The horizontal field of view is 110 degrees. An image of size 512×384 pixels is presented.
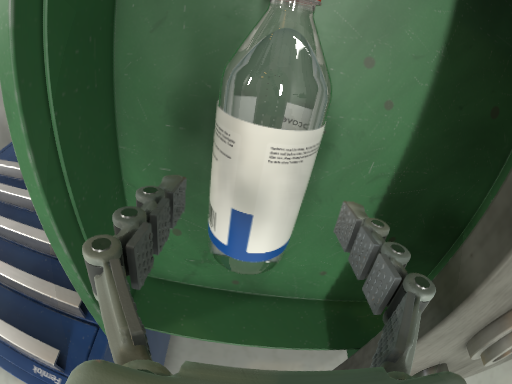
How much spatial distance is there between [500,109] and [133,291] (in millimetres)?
511

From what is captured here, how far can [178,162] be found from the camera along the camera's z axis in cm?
25.0

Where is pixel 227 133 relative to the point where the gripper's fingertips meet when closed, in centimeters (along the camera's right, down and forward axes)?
(-2.2, -4.8, 1.3)

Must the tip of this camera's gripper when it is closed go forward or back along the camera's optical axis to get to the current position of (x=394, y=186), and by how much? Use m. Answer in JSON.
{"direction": "forward", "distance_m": 0.106}

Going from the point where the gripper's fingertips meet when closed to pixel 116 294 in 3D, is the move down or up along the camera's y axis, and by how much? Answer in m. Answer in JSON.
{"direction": "down", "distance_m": 0.017}

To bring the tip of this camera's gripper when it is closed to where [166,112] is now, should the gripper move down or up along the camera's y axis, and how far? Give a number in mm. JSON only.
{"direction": "up", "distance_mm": 83}

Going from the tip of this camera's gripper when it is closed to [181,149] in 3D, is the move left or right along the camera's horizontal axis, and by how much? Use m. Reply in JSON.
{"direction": "left", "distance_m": 0.075}

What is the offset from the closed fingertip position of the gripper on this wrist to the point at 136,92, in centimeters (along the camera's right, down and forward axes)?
(-11.1, -10.0, 6.0)

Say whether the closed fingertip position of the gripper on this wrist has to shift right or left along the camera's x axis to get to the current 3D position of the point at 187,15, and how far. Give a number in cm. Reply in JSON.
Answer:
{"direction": "left", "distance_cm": 5.8}

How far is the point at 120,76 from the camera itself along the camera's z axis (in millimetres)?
200

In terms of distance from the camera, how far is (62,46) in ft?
0.396

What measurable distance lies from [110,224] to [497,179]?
45.9 cm

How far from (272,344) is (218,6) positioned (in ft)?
1.236

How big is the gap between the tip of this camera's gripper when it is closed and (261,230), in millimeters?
49

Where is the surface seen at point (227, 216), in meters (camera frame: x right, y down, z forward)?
(-0.021, 0.018, 0.195)

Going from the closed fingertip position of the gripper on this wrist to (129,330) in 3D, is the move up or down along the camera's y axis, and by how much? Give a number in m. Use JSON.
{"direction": "down", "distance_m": 0.023}

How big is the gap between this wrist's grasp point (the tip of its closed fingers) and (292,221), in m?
0.065

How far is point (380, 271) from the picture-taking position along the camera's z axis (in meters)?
0.103

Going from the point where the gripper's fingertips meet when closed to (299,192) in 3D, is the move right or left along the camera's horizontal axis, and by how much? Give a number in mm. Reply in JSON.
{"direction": "right", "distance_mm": 26}

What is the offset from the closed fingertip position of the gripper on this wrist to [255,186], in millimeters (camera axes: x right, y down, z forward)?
(-5, -16, 23)
